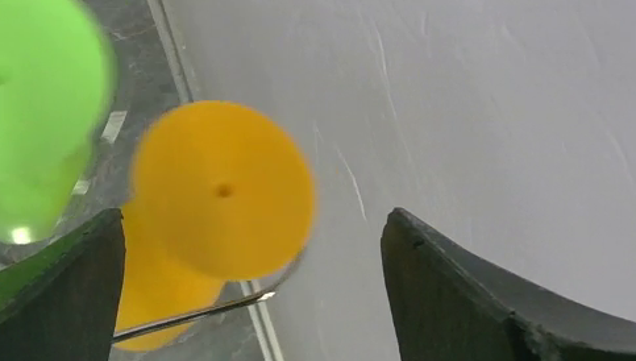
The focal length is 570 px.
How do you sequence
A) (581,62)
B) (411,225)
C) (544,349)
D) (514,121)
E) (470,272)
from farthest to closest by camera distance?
(514,121) → (581,62) → (411,225) → (470,272) → (544,349)

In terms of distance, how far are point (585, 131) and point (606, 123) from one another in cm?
1.2

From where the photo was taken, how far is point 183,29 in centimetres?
65.2

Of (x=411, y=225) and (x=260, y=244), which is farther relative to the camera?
(x=260, y=244)

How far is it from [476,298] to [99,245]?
0.08 metres

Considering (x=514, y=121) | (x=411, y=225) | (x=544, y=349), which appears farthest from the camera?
(x=514, y=121)

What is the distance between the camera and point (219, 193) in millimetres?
225

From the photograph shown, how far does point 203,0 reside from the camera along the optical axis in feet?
1.99

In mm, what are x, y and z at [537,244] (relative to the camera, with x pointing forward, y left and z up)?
(373, -136, -40)

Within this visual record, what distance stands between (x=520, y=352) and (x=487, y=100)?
1.047ft

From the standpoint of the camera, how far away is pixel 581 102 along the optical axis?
0.33 m

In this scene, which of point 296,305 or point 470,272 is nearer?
point 470,272

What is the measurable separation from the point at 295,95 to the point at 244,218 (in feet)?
1.03

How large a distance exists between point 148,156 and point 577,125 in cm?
24.5

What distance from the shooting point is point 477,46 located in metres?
0.37

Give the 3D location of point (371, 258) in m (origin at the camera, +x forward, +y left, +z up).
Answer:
(0.495, -0.044, -0.066)

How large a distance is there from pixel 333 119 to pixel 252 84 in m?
0.12

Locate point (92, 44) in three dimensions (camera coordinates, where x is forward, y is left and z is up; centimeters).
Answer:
(19.6, 8.1, 4.9)

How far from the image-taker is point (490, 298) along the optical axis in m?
0.09

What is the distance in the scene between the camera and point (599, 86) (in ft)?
1.05

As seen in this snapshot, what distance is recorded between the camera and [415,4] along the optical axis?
39.8cm

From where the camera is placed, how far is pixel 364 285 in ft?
1.68
